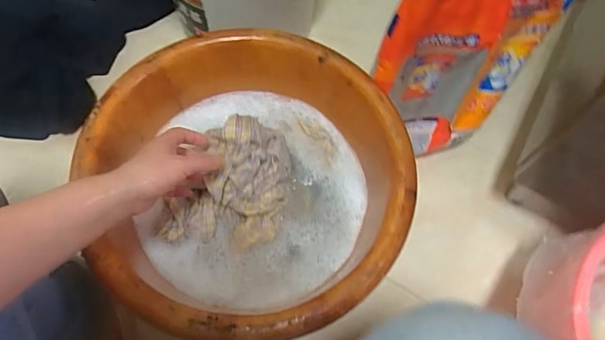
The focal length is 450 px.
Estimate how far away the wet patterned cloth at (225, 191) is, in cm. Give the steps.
Endpoints: (239, 114), (239, 250)
Physical size ≈ 17.4 cm
Apparent size = 250 - 114 = 136 px
Distance = focal length × physical size / apparent size = 450 × 17.4 / 136 = 57.6 cm
